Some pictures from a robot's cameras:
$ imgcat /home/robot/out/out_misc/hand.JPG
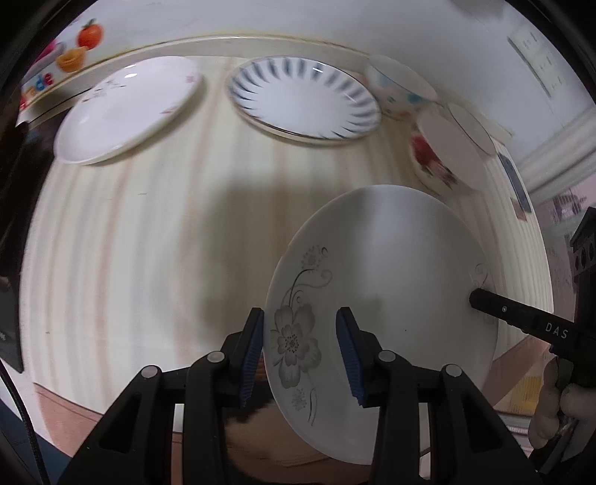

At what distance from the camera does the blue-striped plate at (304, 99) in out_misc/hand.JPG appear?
Around 247 mm.
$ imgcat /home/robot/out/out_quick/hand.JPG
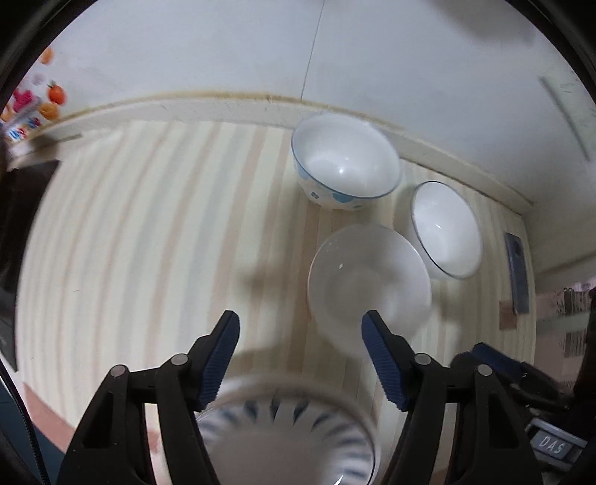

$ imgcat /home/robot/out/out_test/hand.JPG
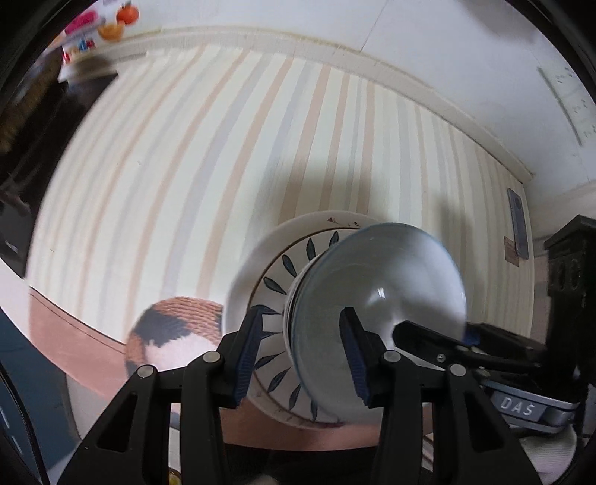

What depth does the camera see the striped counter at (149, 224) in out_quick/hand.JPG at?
Looks like 217 mm.
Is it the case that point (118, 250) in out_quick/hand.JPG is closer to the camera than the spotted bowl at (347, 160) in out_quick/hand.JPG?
yes
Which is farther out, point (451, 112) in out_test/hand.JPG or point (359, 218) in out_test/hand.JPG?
Point (451, 112) in out_test/hand.JPG is the more distant one.
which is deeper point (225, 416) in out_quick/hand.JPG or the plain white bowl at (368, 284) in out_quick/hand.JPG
The plain white bowl at (368, 284) in out_quick/hand.JPG lies farther out.
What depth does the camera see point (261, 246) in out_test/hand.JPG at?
Roughly 182 mm from the viewpoint.
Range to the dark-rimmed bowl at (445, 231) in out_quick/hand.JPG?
269 mm from the camera.
